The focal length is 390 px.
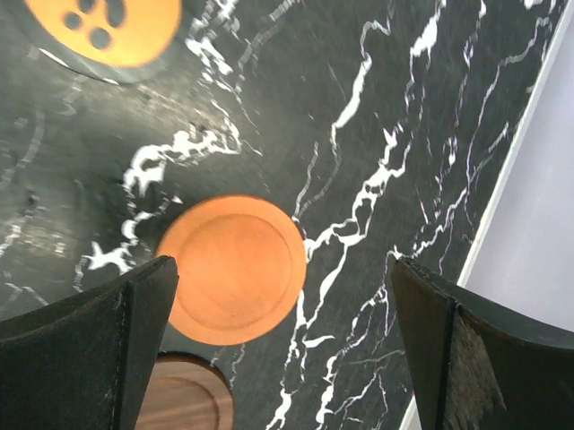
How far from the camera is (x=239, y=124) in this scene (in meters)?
0.218

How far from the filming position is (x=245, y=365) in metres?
0.248

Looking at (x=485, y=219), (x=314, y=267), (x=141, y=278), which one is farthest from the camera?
(x=485, y=219)

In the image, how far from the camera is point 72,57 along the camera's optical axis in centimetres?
18.2

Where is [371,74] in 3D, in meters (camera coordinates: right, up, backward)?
(0.053, 0.088, -0.242)

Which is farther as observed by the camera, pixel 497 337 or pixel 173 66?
pixel 173 66

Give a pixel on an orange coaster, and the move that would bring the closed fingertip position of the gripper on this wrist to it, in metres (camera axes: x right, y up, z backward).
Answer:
(230, 269), offset (-0.030, -0.012, -0.075)

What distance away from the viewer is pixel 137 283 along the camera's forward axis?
11.6 centimetres

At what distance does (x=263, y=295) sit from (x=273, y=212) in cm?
5.1

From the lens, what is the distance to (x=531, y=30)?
285 mm

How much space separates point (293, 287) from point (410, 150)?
0.400 feet

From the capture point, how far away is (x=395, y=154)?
26.0 cm

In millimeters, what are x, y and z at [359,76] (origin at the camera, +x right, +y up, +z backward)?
(45, 86, -239)

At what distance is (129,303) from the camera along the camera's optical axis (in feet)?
0.363

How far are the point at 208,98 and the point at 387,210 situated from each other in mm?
138

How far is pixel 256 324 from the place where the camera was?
0.236 m

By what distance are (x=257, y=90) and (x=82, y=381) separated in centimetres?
17.1

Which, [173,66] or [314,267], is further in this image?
[314,267]
